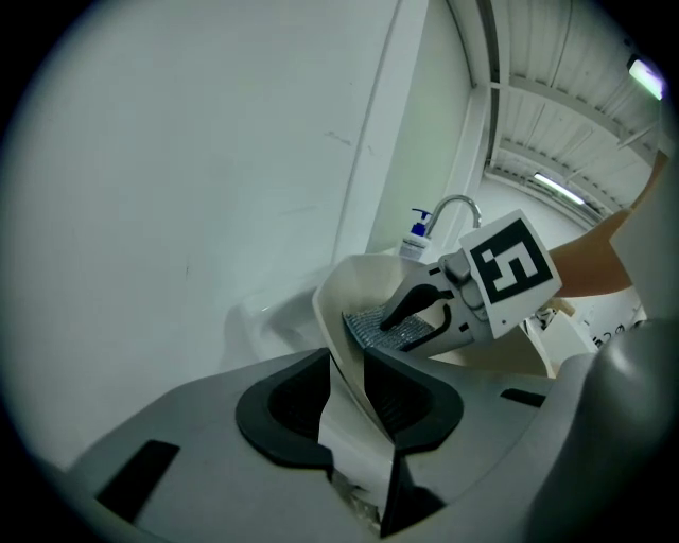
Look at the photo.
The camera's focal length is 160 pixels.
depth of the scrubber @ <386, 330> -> 0.21 m
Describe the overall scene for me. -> Wrist-style fisheye view over a white sink area beside a plain white wall, with a grey and black gripper across the bottom. A second hand-held gripper with a square black-and-white marker is holding a grey textured cloth or pad in a pale basin, and someone's arm is visible behind it. A pump bottle and a curved metal faucet are behind, under a white ceiling with strip lights.
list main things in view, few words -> two grippers, fiducial marker, grey scrubbing pad, pale basin, pump bottle, faucet, arm, ceiling lights
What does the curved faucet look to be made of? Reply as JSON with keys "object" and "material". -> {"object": "faucet", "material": "shiny metal"}
